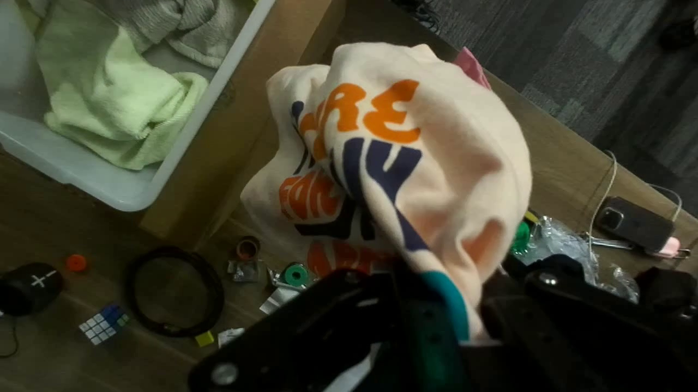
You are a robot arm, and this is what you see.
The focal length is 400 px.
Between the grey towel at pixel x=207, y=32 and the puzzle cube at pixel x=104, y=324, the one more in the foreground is the grey towel.
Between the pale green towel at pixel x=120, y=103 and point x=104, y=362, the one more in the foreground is the pale green towel at pixel x=120, y=103.
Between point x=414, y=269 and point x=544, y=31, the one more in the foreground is point x=414, y=269.
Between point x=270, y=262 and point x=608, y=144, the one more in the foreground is point x=270, y=262.
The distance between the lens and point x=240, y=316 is 35.6 in.
